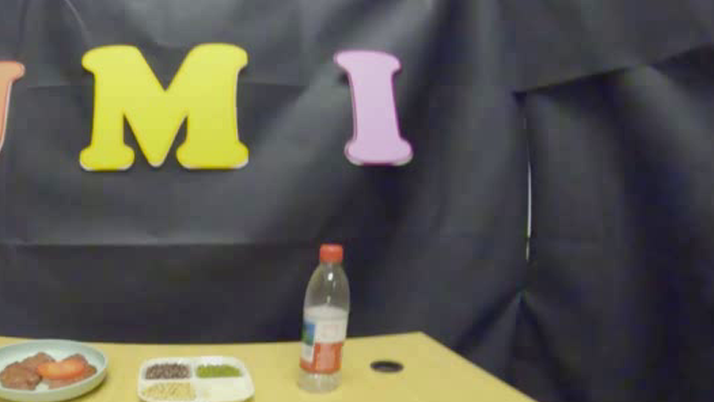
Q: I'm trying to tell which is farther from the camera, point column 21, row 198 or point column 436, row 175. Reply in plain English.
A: Point column 436, row 175 lies farther out.
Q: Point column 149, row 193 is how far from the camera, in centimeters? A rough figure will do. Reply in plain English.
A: Approximately 82 cm.
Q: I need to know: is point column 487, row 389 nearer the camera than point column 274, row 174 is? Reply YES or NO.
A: YES.
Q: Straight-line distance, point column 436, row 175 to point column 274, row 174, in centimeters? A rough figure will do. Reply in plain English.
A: Around 39 cm, point to point.
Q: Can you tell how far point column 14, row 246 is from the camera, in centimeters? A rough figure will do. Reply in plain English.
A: It's about 68 cm away.
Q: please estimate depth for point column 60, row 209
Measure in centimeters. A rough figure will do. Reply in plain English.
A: Looks like 73 cm.
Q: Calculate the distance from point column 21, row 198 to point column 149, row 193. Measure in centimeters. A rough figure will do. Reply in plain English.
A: About 28 cm apart.
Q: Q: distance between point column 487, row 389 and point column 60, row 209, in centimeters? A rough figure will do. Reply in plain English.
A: Looks like 88 cm.
